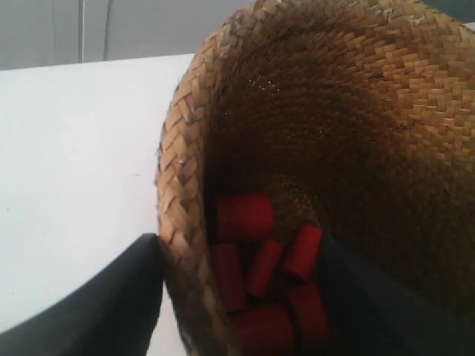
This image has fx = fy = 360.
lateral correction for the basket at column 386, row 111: right
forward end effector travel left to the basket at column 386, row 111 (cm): 18
